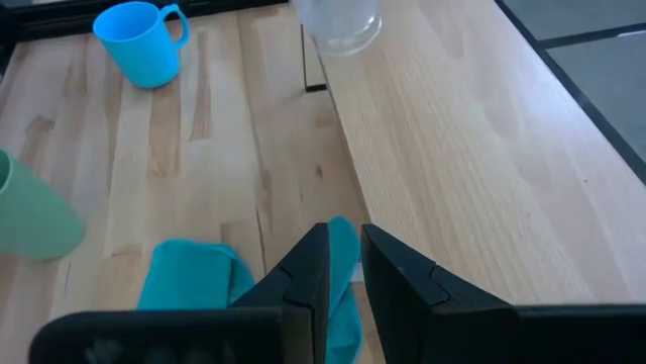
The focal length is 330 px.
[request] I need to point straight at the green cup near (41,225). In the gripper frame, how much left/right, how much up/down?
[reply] left by 28.7 centimeters, down by 9.8 centimeters
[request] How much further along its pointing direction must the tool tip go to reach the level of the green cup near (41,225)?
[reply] around 18.9 centimeters
